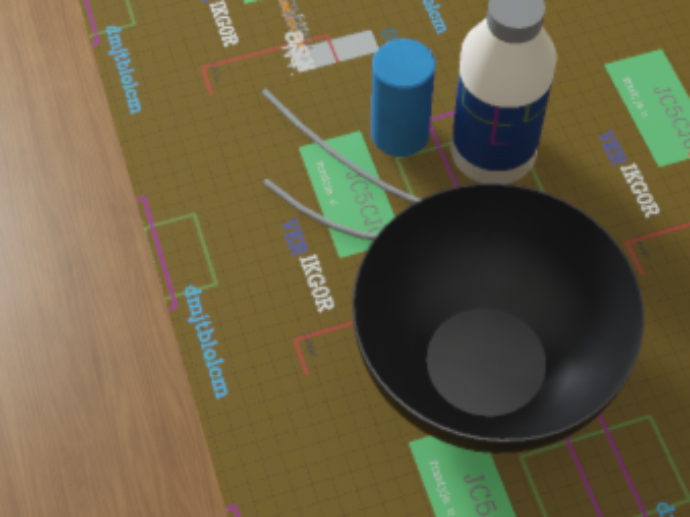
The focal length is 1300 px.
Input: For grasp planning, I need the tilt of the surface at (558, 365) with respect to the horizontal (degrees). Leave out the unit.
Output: 36
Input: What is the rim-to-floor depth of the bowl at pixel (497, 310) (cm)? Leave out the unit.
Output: 7
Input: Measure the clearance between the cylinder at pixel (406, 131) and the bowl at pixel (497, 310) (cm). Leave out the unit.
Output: 7
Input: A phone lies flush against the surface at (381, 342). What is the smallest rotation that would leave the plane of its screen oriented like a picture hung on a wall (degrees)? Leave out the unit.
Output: 38
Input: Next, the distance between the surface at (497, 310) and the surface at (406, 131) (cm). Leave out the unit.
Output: 12
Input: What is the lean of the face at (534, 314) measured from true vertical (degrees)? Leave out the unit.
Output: 55
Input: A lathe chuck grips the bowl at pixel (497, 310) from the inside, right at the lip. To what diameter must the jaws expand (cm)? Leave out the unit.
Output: 15
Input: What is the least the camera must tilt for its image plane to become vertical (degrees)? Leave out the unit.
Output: 60
